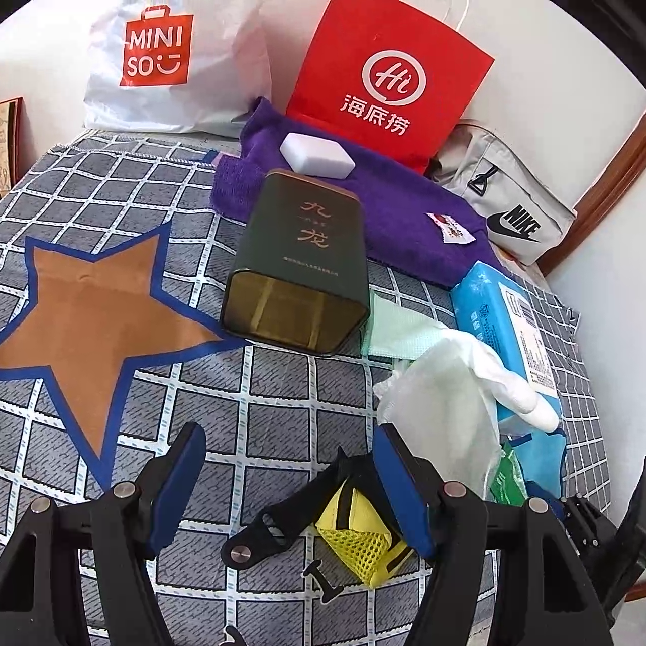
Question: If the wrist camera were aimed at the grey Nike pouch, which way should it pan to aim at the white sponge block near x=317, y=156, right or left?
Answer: left

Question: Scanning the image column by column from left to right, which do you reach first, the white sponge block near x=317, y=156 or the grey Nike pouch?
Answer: the white sponge block

